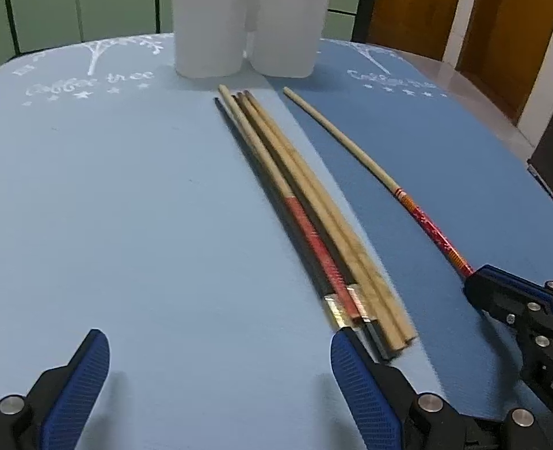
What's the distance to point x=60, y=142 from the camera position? 8.5 in from the camera.
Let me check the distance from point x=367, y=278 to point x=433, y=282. Somewhere around 1.7 in.
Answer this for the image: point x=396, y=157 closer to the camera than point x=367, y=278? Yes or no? No.
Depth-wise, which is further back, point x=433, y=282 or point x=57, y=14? The more distant is point x=57, y=14.
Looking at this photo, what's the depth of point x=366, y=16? Close to 68.4 in.
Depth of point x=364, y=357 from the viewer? That's 3.9 in.
